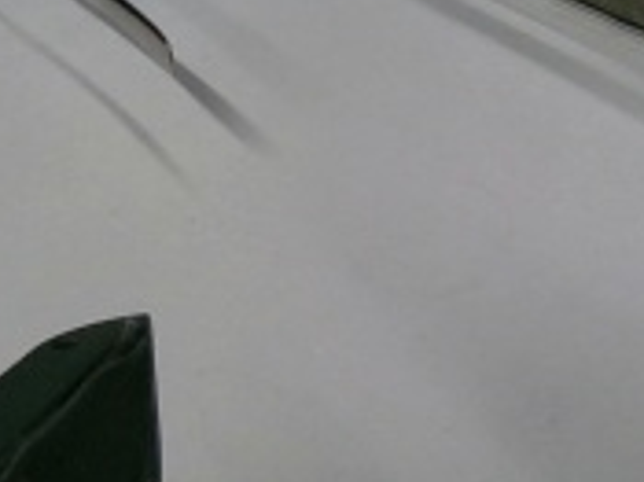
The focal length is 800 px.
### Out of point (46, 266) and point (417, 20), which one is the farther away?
point (417, 20)

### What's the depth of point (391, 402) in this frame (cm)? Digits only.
15.8

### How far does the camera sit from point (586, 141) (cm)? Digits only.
19.9

